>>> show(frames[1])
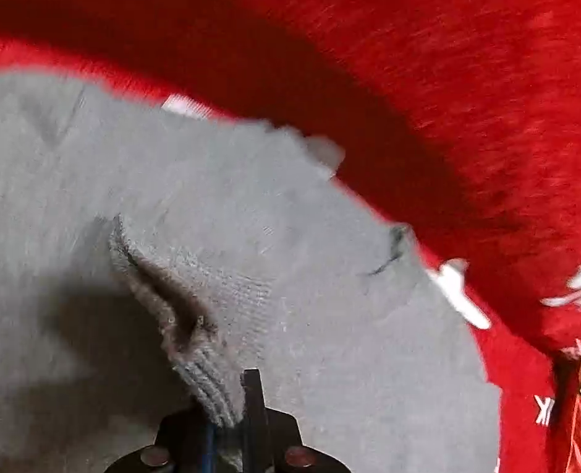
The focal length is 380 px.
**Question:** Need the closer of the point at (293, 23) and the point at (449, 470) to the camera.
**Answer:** the point at (293, 23)

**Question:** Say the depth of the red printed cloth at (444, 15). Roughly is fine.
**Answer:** 145 millimetres

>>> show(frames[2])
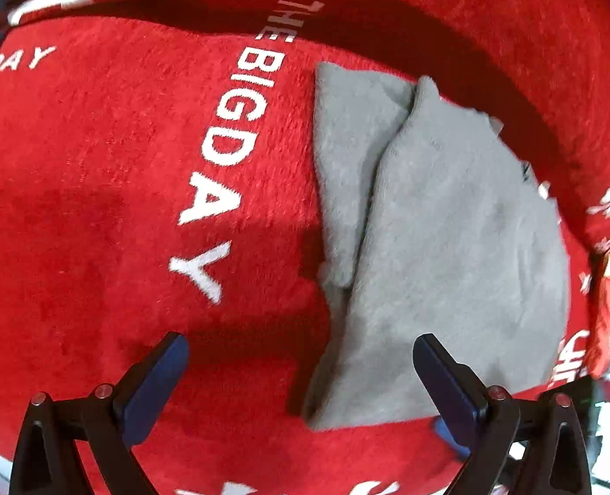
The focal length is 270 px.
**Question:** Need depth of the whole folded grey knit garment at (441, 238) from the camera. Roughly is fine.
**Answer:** 180 millimetres

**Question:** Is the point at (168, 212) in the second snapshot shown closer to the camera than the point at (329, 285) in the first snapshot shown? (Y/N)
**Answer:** Y

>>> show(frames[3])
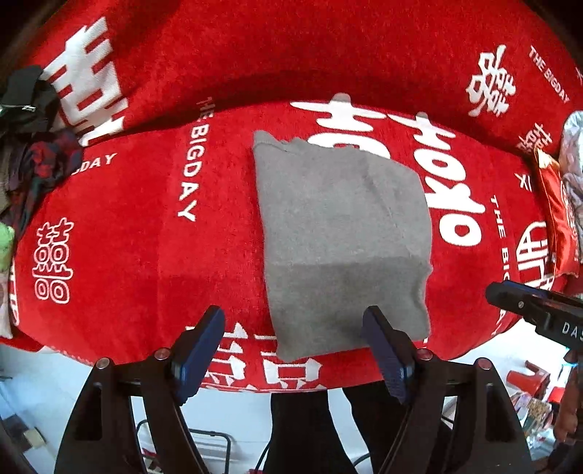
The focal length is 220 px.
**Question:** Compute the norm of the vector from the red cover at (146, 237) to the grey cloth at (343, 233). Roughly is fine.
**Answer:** 316 millimetres

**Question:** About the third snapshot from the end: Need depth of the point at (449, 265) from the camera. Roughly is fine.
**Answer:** 349 millimetres

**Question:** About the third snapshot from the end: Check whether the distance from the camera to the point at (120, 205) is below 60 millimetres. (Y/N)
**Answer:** N

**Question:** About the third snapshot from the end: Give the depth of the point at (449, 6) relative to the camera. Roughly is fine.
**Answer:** 140 millimetres

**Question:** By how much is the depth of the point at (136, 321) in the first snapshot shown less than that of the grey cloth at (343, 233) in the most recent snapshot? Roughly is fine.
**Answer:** 141 millimetres

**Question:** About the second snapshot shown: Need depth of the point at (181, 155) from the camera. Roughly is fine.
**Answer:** 156 millimetres

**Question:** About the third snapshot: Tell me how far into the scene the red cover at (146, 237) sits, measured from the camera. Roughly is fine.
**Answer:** 327 millimetres

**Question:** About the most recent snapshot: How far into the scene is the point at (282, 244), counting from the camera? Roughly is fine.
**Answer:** 268 millimetres

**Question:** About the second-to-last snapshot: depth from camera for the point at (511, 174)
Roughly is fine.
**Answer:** 239 millimetres

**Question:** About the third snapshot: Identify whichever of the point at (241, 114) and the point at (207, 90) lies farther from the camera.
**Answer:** the point at (241, 114)

